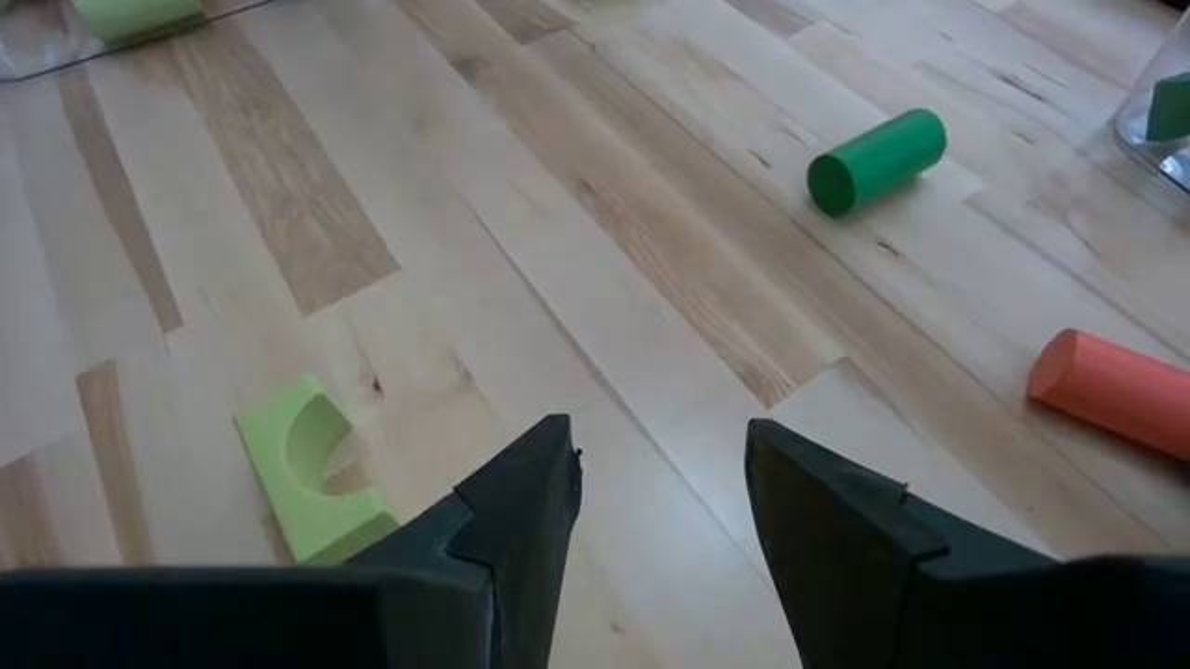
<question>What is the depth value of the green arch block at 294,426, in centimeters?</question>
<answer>About 20.1 centimeters.</answer>
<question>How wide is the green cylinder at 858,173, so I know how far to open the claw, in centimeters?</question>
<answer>About 2.8 centimeters.</answer>
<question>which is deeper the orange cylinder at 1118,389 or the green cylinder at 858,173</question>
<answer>The green cylinder.</answer>
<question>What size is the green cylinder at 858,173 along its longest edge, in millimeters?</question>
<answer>About 67 millimeters.</answer>
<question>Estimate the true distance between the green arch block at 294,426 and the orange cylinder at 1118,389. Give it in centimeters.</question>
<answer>About 28.4 centimeters.</answer>
